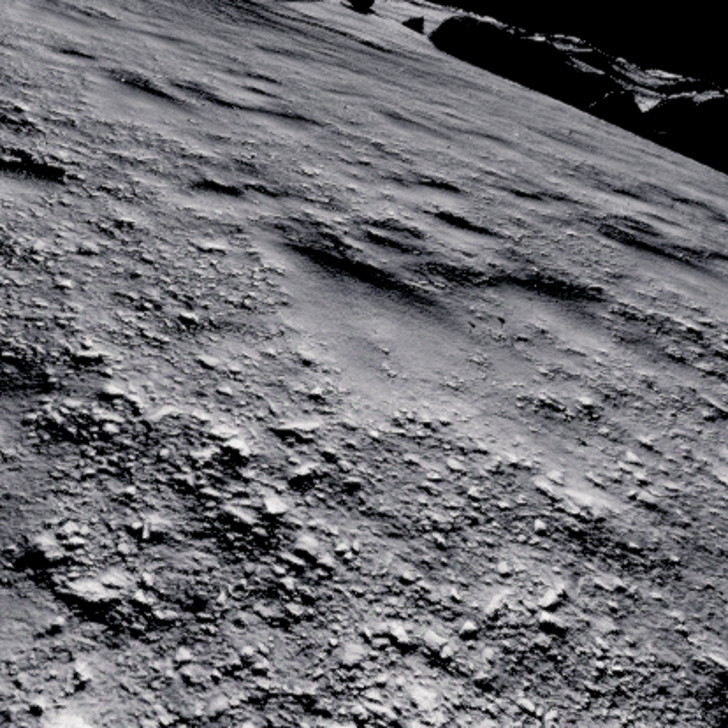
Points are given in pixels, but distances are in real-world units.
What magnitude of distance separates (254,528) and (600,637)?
47.9 inches

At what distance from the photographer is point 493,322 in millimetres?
3799

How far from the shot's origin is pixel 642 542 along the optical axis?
2.51 m

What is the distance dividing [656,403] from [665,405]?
6cm

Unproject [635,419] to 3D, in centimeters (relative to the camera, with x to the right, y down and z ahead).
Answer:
(149, 29, 334)

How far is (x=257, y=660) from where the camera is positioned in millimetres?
1580

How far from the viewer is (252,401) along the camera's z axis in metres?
2.40

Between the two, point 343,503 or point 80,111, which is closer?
point 343,503

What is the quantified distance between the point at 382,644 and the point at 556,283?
3655mm

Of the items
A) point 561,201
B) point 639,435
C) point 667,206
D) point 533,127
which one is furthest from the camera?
point 533,127

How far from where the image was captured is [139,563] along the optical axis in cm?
167

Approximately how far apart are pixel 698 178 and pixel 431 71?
22.9 ft

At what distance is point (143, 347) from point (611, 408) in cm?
255

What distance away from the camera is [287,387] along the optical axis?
256 centimetres

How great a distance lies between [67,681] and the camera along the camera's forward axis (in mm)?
1374

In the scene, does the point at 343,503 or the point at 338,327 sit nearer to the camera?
the point at 343,503

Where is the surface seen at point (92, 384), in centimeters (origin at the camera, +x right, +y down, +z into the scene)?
(-109, 8, 217)

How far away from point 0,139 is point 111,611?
3.75 meters

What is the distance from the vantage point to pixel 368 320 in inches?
130

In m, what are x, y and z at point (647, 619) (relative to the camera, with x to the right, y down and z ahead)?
(0.99, 0.89, 2.18)

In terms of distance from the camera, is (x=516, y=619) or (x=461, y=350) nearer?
(x=516, y=619)

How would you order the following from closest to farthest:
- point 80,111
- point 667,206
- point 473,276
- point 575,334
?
1. point 575,334
2. point 473,276
3. point 80,111
4. point 667,206

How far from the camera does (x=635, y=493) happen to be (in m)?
2.78
